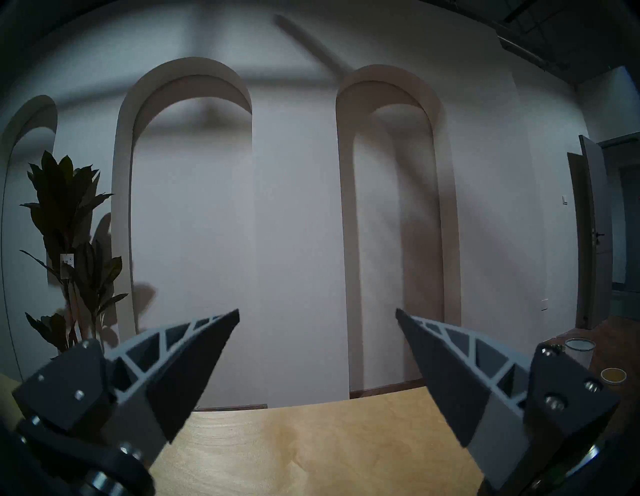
In the comparison between pixel x=321, y=83 and pixel x=98, y=259, the closer to the camera is pixel x=98, y=259.
Measured point to point, pixel x=277, y=346 and pixel x=265, y=374 are 0.6 ft apart.
The camera sees pixel x=277, y=346 at a depth of 4.4 ft.
In the real scene, pixel x=289, y=461 and pixel x=235, y=265 are separated by 4.3 ft, point to point.
Measured from the camera, pixel x=289, y=461 is 0.9 ft away.
The camera depth at pixel x=241, y=46 is 4.3 ft.
Pixel x=235, y=265 appears at a camera distance of 4.9 ft.
distance from pixel x=241, y=46 to pixel x=321, y=83 is roughly 1.8 ft
